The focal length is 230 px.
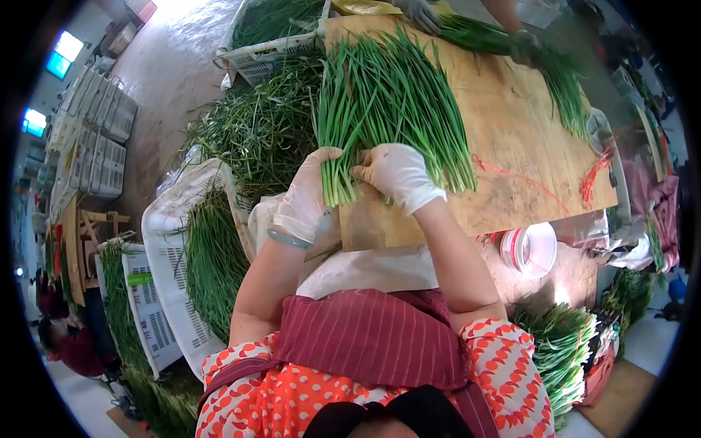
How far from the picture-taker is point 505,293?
761 millimetres

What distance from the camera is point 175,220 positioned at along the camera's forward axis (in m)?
0.696

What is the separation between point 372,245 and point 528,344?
0.916ft

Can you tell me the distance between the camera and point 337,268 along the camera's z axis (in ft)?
1.240

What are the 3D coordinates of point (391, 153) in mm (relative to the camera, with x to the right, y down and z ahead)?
(49, -82, 274)

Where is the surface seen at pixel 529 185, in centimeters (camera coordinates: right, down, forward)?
(36.6, -6.8, 35.5)

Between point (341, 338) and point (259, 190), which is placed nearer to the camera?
point (341, 338)

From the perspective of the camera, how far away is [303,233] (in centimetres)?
30.4

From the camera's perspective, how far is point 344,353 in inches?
7.32

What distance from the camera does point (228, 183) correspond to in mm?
528

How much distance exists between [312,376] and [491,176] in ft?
1.388

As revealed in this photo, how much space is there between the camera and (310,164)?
304 millimetres

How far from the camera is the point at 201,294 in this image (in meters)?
0.647

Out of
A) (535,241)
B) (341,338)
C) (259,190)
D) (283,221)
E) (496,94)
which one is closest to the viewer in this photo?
(341,338)

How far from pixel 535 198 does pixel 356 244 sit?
385 millimetres

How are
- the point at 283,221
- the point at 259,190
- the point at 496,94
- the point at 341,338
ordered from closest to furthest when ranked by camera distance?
the point at 341,338 → the point at 283,221 → the point at 496,94 → the point at 259,190

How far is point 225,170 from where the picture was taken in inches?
21.01

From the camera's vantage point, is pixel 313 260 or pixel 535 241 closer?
pixel 313 260

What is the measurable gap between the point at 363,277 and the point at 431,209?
0.532ft

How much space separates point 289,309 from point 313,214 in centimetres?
13.2

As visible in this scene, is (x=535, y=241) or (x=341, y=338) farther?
(x=535, y=241)

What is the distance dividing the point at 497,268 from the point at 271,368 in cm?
91.4

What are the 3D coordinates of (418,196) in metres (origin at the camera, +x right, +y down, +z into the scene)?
(0.073, -0.024, 0.245)
